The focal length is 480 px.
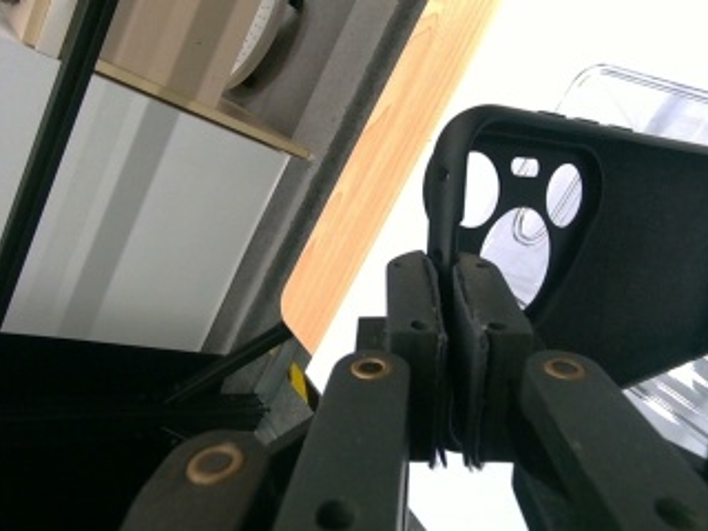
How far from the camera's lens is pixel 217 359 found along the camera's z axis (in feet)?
4.346

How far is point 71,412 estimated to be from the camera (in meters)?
1.093

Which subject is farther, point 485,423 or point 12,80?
point 12,80

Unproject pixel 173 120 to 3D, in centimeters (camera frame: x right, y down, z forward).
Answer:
(-44.8, -36.3, 123.3)

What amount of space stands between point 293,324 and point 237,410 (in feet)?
3.390

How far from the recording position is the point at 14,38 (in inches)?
39.14

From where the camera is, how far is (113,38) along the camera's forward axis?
3.668 feet

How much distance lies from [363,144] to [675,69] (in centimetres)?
24.4

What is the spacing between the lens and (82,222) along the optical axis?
4.052 ft

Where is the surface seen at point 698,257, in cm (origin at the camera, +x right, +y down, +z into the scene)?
(13.0, -0.3, 17.2)

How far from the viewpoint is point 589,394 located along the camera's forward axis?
0.204 ft

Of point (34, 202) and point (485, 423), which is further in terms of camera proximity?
point (34, 202)

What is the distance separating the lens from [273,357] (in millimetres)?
1468

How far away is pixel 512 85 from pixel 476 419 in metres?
0.274

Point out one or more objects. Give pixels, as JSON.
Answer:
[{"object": "case", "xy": [647, 266]}]

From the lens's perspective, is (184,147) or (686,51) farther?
(184,147)

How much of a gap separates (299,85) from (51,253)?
89.8cm

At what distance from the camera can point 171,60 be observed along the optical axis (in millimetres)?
1198
